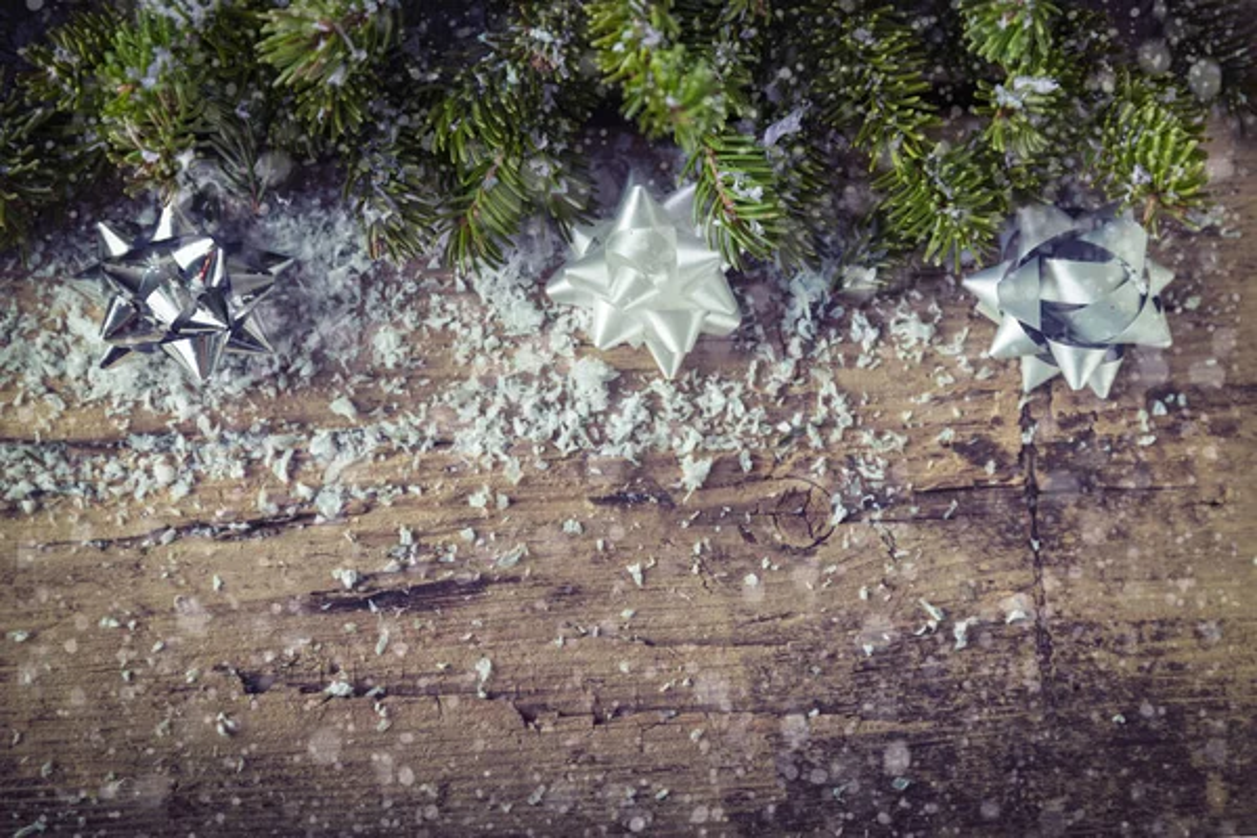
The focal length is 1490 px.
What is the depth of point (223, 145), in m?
0.374
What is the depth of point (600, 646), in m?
0.413
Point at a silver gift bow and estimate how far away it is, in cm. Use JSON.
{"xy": [1073, 296], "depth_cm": 38.7}
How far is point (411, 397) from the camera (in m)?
0.410
